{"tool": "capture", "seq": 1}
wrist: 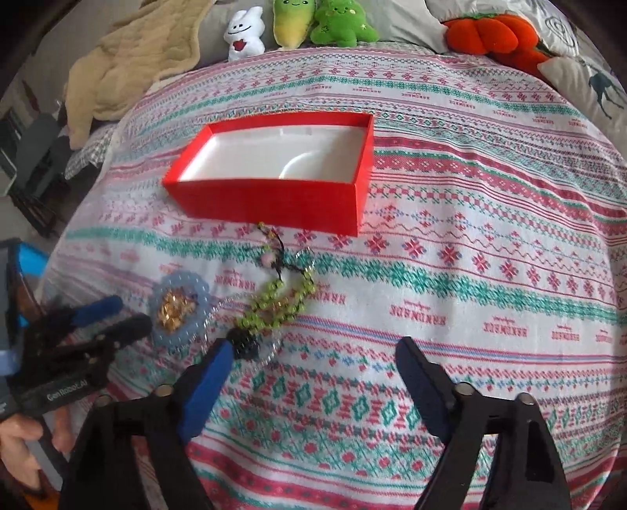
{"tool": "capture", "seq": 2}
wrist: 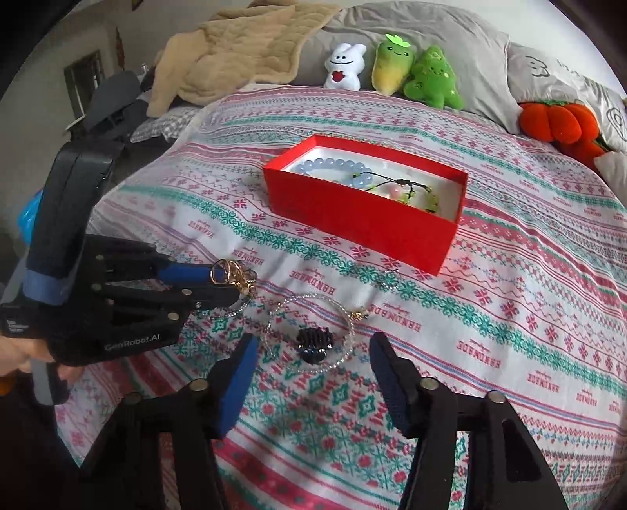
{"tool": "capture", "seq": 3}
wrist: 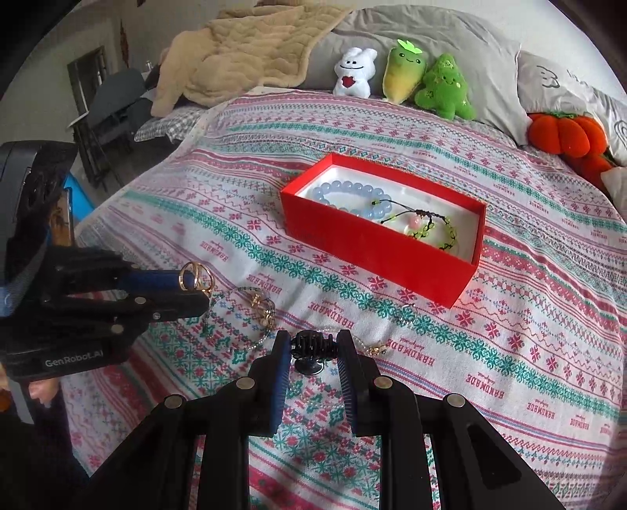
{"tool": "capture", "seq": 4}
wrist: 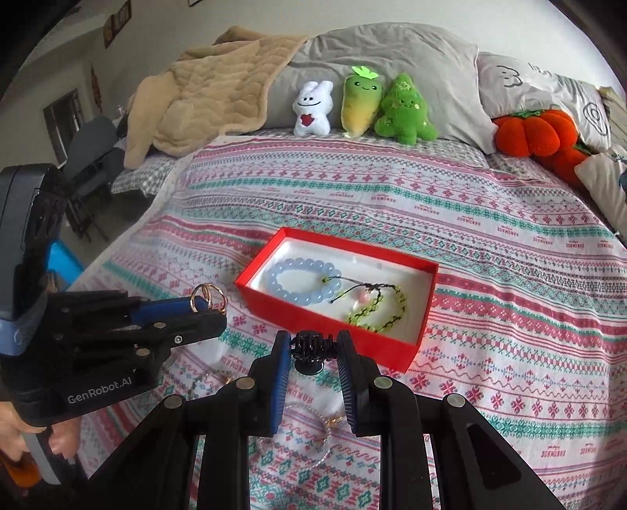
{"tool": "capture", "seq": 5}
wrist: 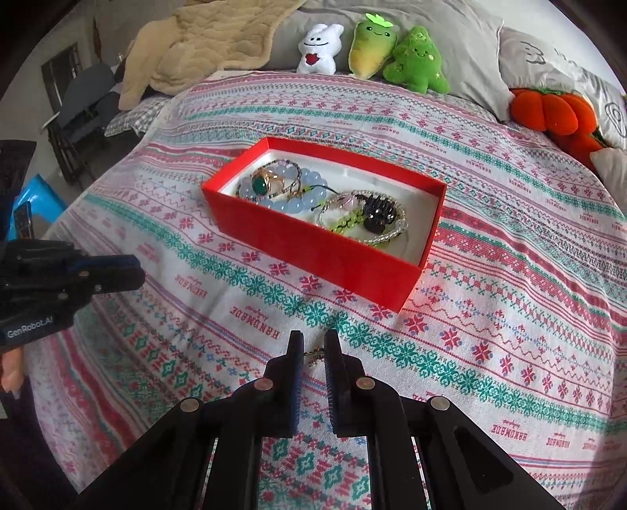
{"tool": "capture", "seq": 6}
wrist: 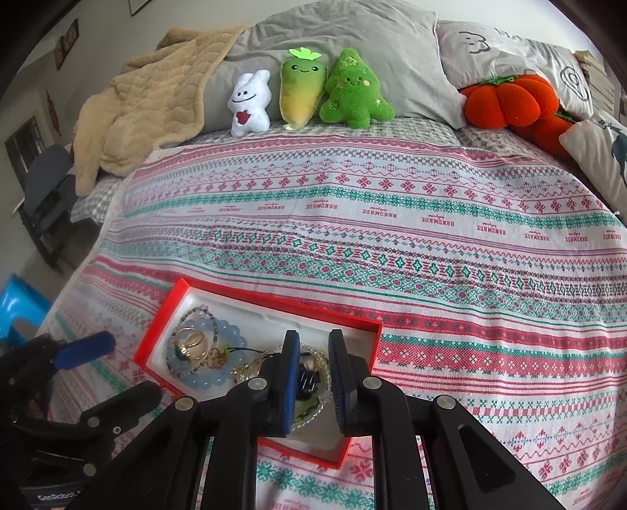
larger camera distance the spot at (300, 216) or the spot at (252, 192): spot at (252, 192)
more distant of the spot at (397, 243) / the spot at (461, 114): spot at (461, 114)
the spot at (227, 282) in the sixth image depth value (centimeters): 24.5
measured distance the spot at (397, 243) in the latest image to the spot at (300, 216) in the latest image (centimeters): 11.8
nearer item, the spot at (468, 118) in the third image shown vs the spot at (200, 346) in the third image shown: spot at (200, 346) in the third image shown
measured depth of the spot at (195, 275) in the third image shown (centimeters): 15.6
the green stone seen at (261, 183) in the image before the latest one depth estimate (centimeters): 18.0
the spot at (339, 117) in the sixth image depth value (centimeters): 44.3
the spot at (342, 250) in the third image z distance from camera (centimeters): 21.6
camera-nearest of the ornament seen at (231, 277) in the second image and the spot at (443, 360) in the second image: spot at (443, 360) in the second image
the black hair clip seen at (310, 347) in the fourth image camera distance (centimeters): 11.5
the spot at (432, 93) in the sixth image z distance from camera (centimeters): 42.2
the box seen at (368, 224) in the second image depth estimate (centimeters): 18.7
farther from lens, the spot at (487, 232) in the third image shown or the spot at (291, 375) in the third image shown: spot at (487, 232) in the third image shown
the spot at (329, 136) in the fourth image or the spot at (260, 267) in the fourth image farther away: spot at (329, 136) in the fourth image
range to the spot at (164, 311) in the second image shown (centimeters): 11.7
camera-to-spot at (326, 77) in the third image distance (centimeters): 57.7
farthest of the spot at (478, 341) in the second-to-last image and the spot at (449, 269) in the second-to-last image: spot at (449, 269) in the second-to-last image
